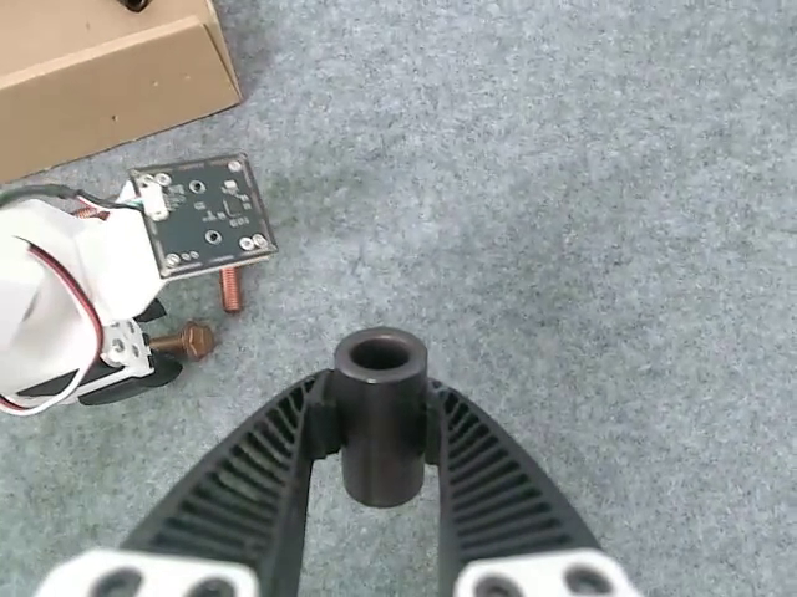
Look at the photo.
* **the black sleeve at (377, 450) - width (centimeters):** 1.9
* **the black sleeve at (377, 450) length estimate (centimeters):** 4.3
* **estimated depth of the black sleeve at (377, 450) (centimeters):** 12.4
